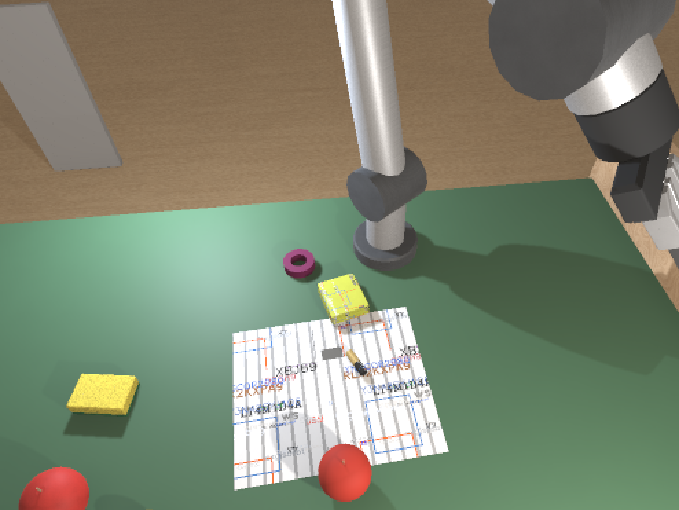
Between the point at (546,63) and the point at (129,400), the one lying at greater depth is the point at (129,400).
In this image, the depth of the sponge near (103,395) is roughly 31.5 inches.
From the viewpoint of this photo, the box near (342,298) is 35.9 inches away.
Along the camera's viewing axis, the point at (654,85) is 15.7 inches out.
